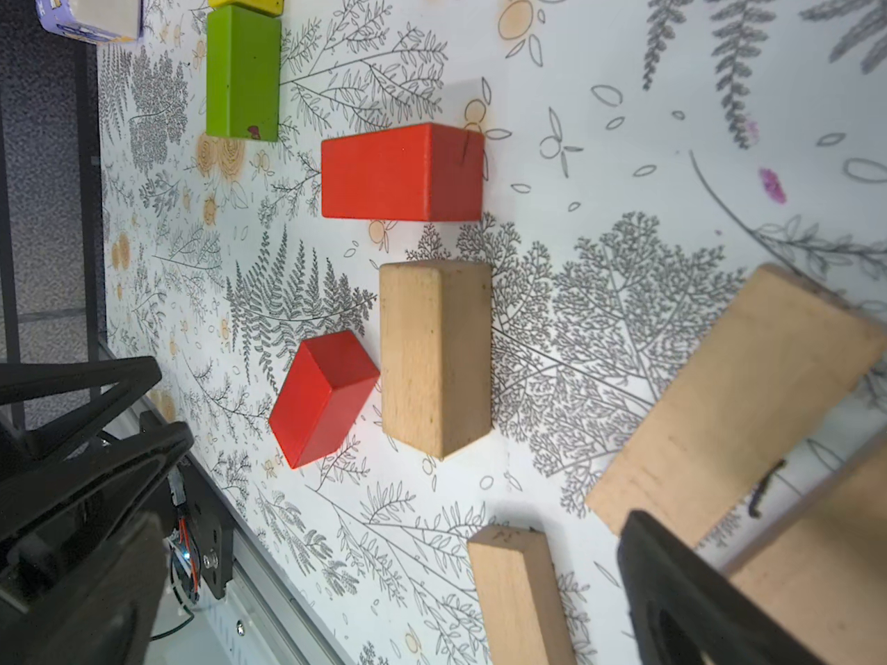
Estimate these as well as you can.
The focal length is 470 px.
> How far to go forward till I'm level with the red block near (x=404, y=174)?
I'd say 9.0 cm.
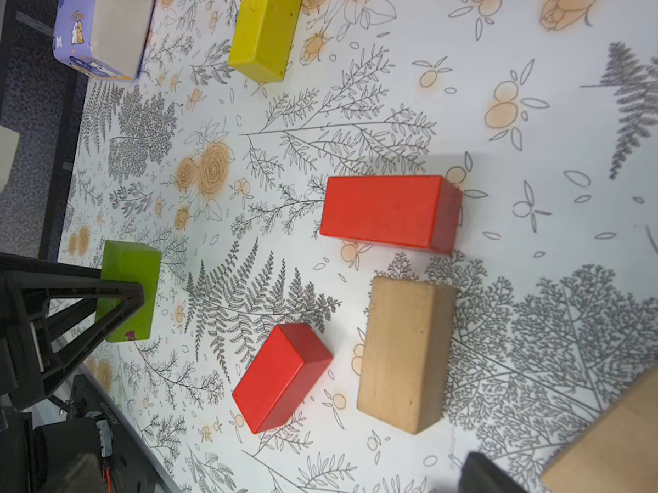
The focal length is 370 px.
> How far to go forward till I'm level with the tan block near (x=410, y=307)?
I'd say 7.2 cm.
